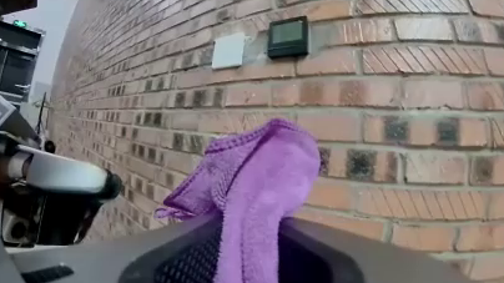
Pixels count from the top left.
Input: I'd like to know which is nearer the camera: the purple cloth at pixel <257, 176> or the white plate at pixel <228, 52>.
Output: purple cloth
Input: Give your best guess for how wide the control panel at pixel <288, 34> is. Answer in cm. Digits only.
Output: 8.9
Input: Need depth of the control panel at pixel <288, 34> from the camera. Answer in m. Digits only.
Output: 0.378
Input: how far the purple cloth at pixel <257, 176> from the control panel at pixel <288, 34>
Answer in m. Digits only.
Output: 0.362
